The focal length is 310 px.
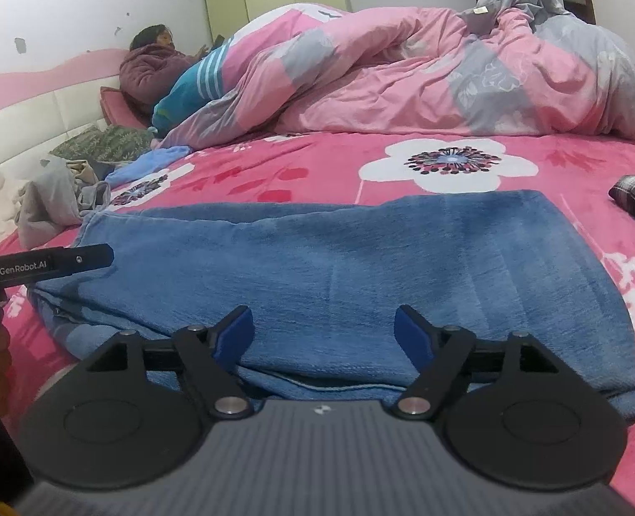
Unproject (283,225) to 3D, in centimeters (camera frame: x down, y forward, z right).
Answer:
(-2.5, 23.5, -2.6)

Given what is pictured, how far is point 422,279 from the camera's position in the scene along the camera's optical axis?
16.9cm

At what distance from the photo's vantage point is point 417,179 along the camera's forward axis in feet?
1.132

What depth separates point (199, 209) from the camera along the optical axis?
0.916ft

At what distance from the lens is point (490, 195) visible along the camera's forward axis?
19.8 centimetres

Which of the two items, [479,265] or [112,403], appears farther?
[479,265]

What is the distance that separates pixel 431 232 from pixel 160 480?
192 mm

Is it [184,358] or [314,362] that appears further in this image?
[314,362]

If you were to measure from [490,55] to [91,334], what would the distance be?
74.4cm

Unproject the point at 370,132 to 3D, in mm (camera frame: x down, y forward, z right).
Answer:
(-245, 574, 104)

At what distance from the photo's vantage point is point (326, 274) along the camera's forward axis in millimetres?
186

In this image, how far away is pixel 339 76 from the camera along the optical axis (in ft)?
2.188

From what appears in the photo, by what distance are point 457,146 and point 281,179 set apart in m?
0.282

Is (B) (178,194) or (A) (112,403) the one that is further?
(B) (178,194)

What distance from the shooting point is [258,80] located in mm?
657

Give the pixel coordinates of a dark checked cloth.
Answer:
[633,198]

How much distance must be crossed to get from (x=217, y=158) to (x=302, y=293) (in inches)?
21.46

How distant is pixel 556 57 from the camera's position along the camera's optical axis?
38.7 cm
